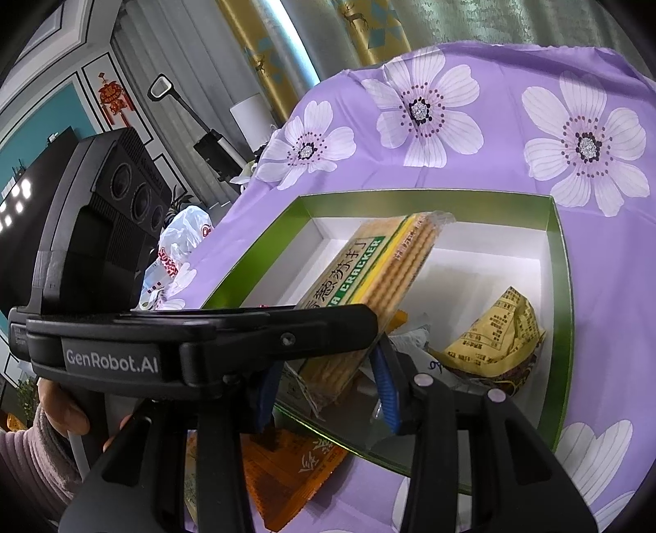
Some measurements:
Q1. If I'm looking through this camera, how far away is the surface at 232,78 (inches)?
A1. Roughly 38.4 inches.

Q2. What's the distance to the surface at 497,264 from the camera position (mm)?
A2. 194 millimetres or so.

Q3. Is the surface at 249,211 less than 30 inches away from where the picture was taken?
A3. yes

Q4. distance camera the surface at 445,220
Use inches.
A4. Roughly 4.8 inches from the viewpoint.

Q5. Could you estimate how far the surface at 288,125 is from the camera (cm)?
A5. About 57.5 centimetres from the camera.

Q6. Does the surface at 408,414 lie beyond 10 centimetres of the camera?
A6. no

